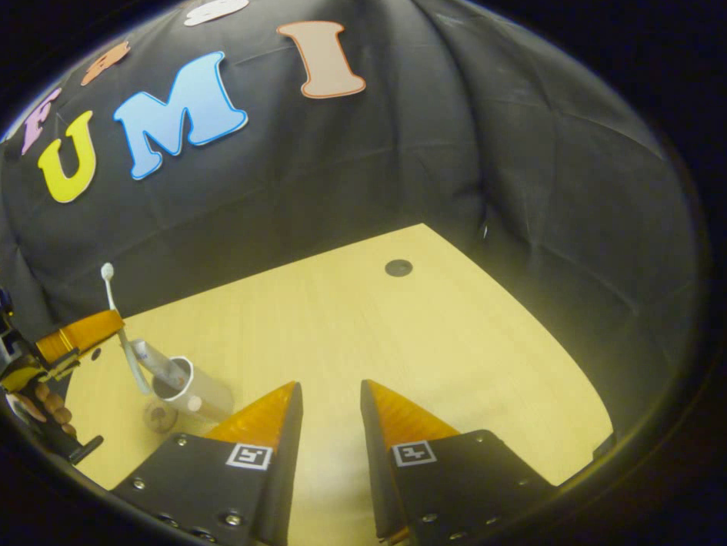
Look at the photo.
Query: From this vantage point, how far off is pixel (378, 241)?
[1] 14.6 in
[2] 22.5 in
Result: [2] 22.5 in
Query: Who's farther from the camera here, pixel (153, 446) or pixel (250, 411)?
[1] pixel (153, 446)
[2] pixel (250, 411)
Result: [1] pixel (153, 446)
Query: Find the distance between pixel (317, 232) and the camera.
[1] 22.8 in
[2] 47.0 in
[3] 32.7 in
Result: [1] 22.8 in
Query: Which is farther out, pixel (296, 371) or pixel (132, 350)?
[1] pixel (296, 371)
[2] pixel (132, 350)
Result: [1] pixel (296, 371)
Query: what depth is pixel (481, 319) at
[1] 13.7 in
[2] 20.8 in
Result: [1] 13.7 in
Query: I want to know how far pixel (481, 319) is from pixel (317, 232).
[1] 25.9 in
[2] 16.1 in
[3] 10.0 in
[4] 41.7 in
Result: [2] 16.1 in
